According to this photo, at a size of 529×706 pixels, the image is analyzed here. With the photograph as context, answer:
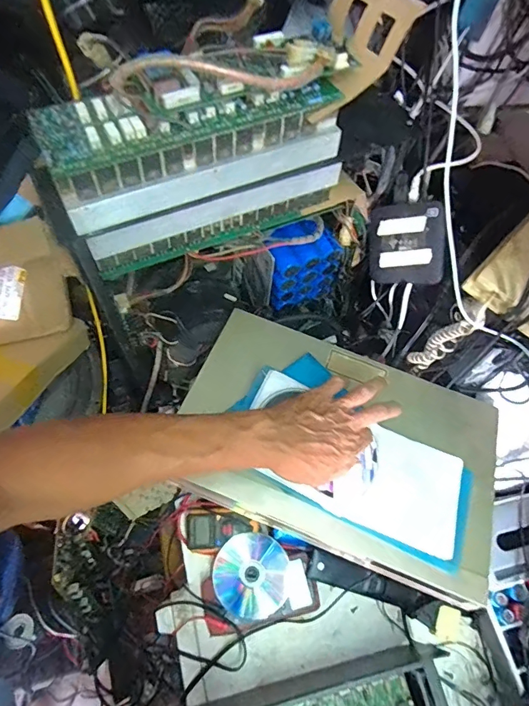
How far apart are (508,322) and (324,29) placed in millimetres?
376

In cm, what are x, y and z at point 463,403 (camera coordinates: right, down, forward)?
(28.1, 7.1, 62.4)

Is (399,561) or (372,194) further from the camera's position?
(372,194)

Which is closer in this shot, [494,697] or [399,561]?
[399,561]

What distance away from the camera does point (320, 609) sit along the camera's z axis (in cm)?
65.9

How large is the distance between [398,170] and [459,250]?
0.144 m

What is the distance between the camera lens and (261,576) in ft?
2.187

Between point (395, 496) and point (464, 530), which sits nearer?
point (464, 530)

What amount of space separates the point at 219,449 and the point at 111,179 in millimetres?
286

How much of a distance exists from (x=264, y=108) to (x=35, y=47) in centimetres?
33.5

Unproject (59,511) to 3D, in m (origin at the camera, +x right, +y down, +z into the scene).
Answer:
(-0.167, 0.129, 0.360)

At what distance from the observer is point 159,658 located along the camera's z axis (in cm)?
100.2

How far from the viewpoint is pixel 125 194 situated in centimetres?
45.6

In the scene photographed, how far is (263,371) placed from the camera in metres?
0.575

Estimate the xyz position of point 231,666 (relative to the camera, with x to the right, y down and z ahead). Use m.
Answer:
(-0.047, 0.451, 0.636)

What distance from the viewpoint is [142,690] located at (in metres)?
0.978

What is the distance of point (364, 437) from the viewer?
0.506 metres

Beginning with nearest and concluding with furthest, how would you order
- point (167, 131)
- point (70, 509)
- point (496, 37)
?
point (70, 509)
point (167, 131)
point (496, 37)

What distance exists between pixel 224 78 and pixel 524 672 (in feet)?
2.694

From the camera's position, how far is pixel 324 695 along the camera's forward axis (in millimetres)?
557

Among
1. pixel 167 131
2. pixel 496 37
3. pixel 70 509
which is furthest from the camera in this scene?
pixel 496 37

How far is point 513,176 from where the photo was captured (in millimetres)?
554

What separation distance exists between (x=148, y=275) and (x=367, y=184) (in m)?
0.367
